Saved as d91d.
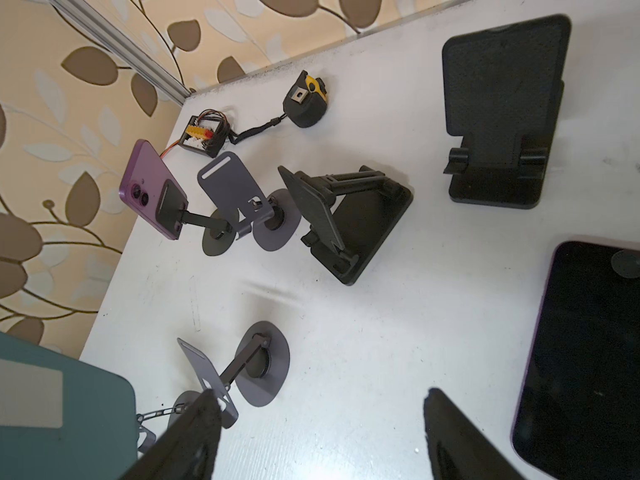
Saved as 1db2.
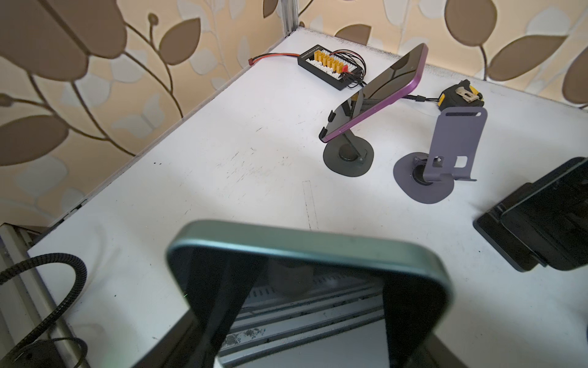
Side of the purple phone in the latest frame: right.
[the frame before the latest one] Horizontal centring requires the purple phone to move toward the right.
